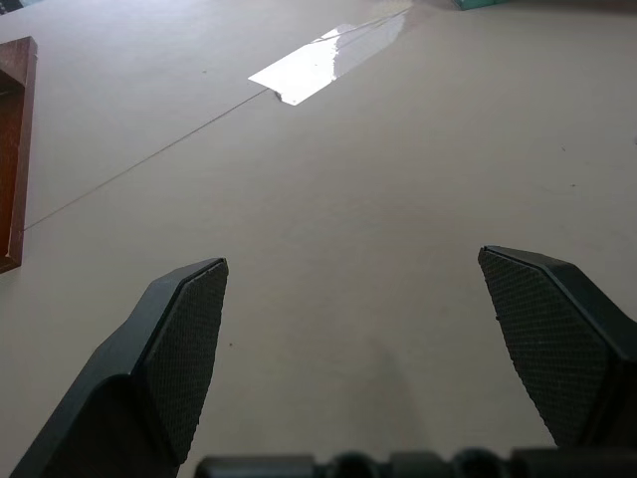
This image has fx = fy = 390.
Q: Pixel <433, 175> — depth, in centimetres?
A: About 20.2 centimetres.
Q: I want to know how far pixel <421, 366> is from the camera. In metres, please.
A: The depth is 0.139 metres.
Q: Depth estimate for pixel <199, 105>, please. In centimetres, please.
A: It's 27.1 centimetres away.
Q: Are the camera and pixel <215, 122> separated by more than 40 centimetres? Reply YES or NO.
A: NO
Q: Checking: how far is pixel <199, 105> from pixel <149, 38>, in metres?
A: I'd say 0.132 metres.
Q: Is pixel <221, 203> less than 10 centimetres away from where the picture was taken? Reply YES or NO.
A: NO
